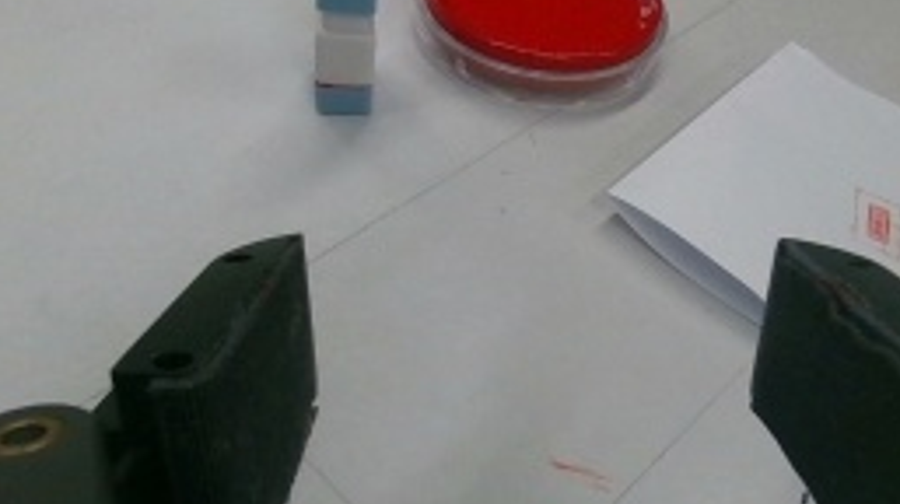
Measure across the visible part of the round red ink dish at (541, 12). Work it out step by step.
True span ≈ 7.5 cm
Opposite edges: (418, 24), (663, 24)
Span in the image = 663 - 418 = 245 px
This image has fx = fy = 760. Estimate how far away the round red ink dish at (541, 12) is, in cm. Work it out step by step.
Depth = focal length · true span / span in the image = 760 · 7.5 / 245 = 23.3 cm
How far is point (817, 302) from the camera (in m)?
0.098
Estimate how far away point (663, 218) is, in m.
0.192
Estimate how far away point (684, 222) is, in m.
0.193
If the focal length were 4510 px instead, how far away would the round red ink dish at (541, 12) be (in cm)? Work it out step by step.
Depth = focal length · true span / span in the image = 4510 · 7.5 / 245 = 138.1 cm
